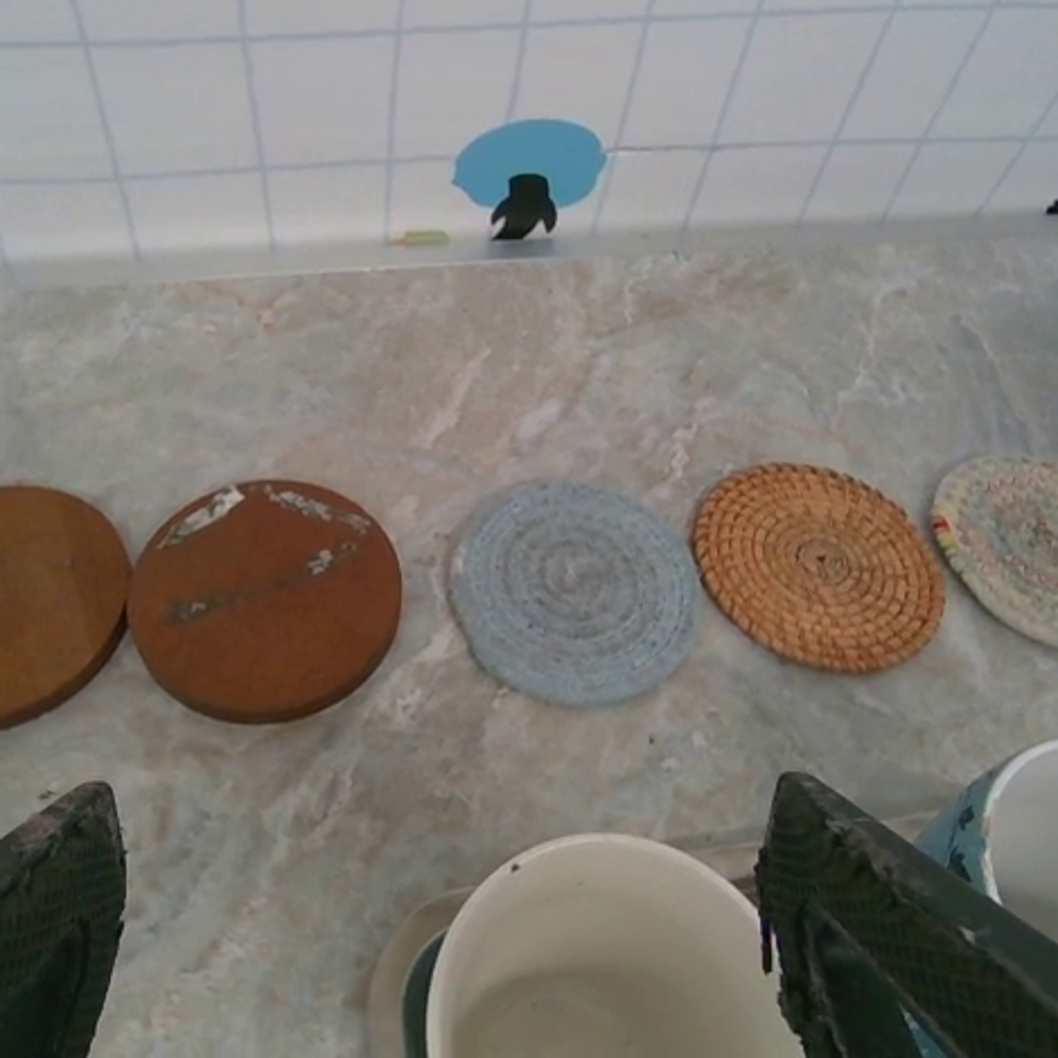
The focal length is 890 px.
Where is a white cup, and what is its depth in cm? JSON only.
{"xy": [605, 946], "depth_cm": 24.4}
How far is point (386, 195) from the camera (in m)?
0.520
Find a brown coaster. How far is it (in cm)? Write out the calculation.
Location: (265, 601)
Edge pixels: (129, 602), (400, 602)
Span in the image = 400 - 129 = 271 px
Actual span ~ 10.7 cm
Distance from the camera = focal length * actual span / span in the image = 890 * 10.7 / 271 = 35.1 cm
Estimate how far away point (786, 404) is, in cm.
44.7
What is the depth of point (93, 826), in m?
0.088
